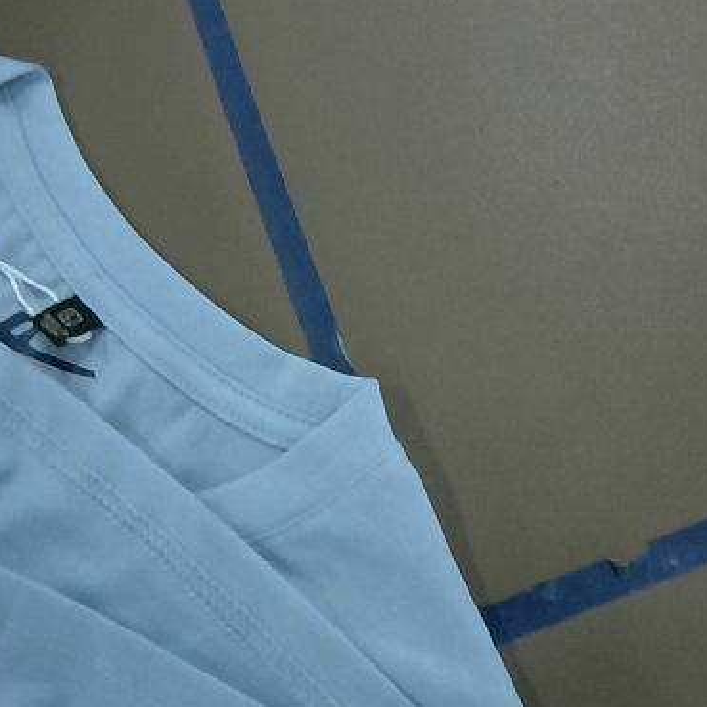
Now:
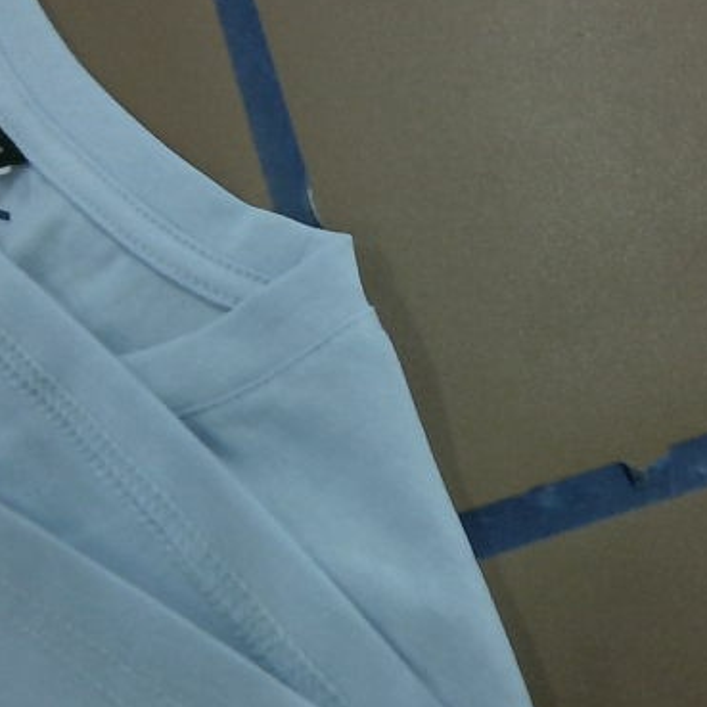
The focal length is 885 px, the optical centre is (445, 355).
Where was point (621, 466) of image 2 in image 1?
[608, 563]
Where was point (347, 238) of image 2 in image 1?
[375, 383]
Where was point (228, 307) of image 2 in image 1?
[283, 448]
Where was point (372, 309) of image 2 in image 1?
[400, 445]
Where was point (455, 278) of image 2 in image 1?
[464, 409]
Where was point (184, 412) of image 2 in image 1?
[254, 539]
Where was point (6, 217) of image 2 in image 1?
[91, 375]
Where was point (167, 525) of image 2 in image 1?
[250, 634]
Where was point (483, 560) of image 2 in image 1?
[502, 646]
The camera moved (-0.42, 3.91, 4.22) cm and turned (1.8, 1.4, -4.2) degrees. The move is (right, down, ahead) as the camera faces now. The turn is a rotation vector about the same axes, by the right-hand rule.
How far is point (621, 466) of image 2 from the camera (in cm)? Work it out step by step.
Same point in image 1: (608, 563)
Lens distortion: small
Without the rotation = (608, 563) rotated by (-1.8, -1.4, 4.2) degrees = (570, 602)
Shift in y = 602 − 466 = 136 px
Pixels from centre = 602 − 355 = 247 px
Depth = (focal length × move down − pixels from centre × move ahead) / shift = (885 × 3.91 − 247 × 4.22) / 136 = (3460.35 − 1042.34) / 136 = 2418.01 / 136 = 17.8 cm
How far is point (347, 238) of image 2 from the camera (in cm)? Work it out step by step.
Same point in image 1: (375, 383)
Lens distortion: small
Without the rotation = (375, 383) rotated by (-1.8, -1.4, 4.2) degrees = (350, 405)
Shift in y = 405 − 238 = 167 px
Pixels from centre = 405 − 355 = 50 px
Depth = (focal length × move down − pixels from centre × move ahead) / shift = (885 × 3.91 − 50 × 4.22) / 167 = (3460.35 − 211) / 167 = 3249.35 / 167 = 19.5 cm
